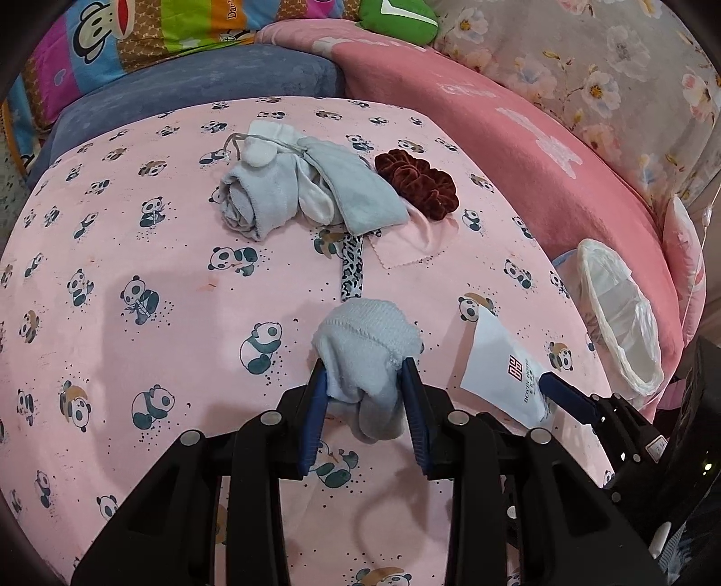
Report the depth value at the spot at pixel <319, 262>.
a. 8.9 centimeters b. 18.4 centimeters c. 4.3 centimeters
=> b. 18.4 centimeters
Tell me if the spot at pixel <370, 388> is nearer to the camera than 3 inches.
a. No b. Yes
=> a. No
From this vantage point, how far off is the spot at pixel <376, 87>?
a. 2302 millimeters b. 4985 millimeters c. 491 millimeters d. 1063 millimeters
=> c. 491 millimeters
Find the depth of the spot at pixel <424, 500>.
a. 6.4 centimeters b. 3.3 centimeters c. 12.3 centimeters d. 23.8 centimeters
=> c. 12.3 centimeters
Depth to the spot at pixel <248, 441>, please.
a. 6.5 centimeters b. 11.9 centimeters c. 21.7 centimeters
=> a. 6.5 centimeters
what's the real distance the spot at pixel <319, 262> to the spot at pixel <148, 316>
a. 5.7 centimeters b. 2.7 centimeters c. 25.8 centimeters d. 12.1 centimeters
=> d. 12.1 centimeters
